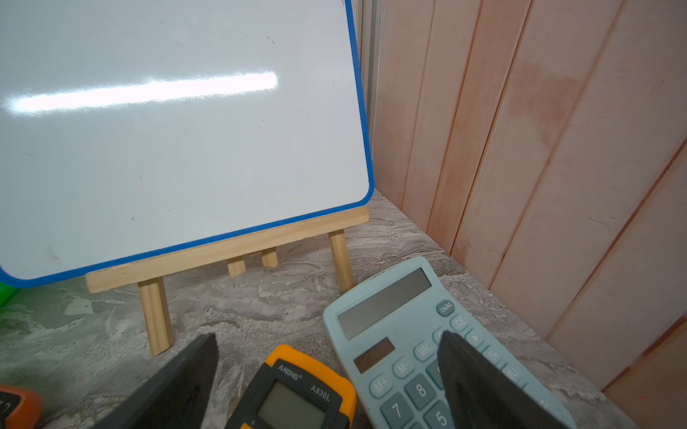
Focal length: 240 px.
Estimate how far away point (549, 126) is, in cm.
22.2
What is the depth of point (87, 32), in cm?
17.4
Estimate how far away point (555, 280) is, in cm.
24.0
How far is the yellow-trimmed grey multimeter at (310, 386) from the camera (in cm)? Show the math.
True size ~ 7.4 cm
Edges: (247, 386), (352, 386)
Size in the image = 352 - 247 = 105 px
Distance from the camera = focal length * true size / size in the image = 240 * 7.4 / 105 = 16.9 cm
